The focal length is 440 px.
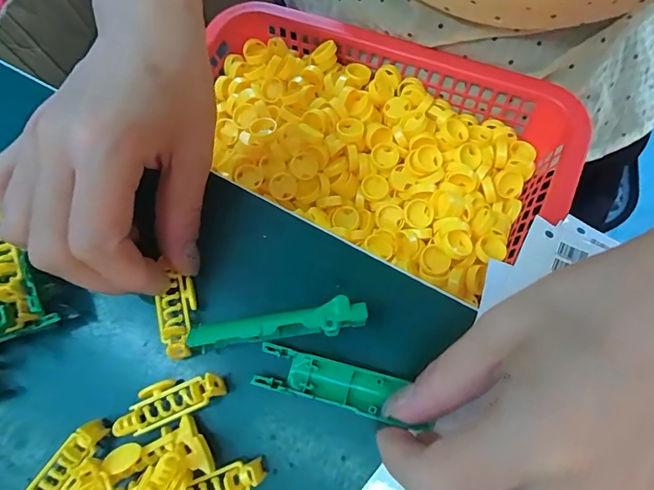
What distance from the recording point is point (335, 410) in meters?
0.198

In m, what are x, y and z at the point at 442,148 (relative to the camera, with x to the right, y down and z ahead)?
(0.081, -0.068, 0.309)

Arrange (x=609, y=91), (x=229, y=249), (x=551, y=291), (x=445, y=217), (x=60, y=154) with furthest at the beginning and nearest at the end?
(x=609, y=91) > (x=445, y=217) > (x=229, y=249) > (x=60, y=154) > (x=551, y=291)

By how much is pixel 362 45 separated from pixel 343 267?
0.195m

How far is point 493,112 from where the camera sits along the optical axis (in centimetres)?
31.7

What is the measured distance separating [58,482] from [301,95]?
0.266 metres

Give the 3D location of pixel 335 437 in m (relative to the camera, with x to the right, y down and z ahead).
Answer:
(0.004, 0.085, 0.195)

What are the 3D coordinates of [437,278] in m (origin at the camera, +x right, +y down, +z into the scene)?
(0.069, 0.021, 0.276)

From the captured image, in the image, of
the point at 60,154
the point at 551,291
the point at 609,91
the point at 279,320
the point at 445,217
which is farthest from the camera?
the point at 609,91

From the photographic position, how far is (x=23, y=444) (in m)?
0.202

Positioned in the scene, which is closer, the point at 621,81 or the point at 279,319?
the point at 279,319

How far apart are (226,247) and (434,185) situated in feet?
0.497

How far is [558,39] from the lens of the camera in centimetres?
29.0

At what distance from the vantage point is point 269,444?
0.643 feet

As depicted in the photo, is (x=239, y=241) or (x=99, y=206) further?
(x=239, y=241)

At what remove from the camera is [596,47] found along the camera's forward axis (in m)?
0.286

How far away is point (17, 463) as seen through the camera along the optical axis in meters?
0.200

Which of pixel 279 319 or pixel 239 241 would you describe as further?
pixel 239 241

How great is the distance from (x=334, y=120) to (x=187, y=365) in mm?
193

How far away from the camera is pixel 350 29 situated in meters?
0.328

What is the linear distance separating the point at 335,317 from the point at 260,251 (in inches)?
2.15

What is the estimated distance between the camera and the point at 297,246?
0.223 m

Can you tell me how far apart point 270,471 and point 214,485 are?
0.078 ft
